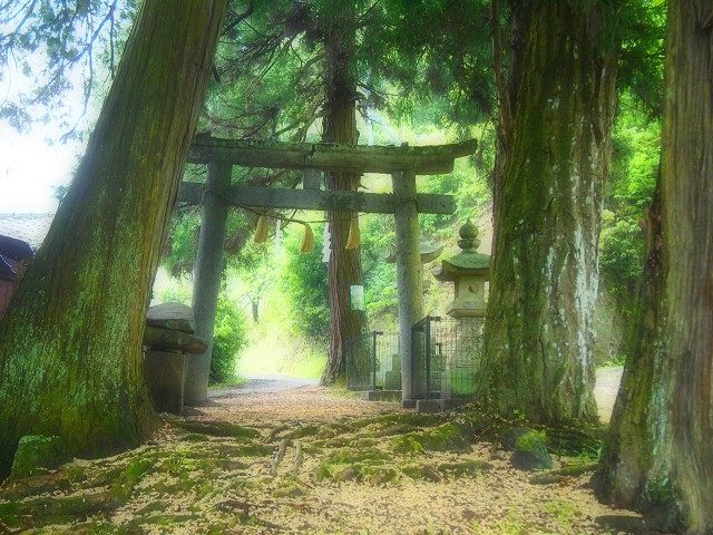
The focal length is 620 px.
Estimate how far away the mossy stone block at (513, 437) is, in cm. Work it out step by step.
Opposite edges: (526, 427), (504, 450)
True size ≈ 21.2 cm
Size in pixels = √((526 - 504)² + (450 - 427)²) = 32 px
Distance from the camera = focal length × true size / size in pixels = 620 × 21.2 / 32 = 410.8 cm
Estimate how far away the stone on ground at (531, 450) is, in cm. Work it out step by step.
Opposite edges: (510, 460), (552, 460)
True size ≈ 26.4 cm
Size in pixels = 552 - 510 = 42 px
Distance from the camera = focal length × true size / size in pixels = 620 × 26.4 / 42 = 389.7 cm
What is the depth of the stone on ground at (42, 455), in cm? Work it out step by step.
Opposite edges: (9, 473), (69, 456)
True size ≈ 33.7 cm
Size in pixels = √((69 - 9)² + (473 - 456)²) = 62 px
Distance from the camera = focal length × true size / size in pixels = 620 × 33.7 / 62 = 337.0 cm
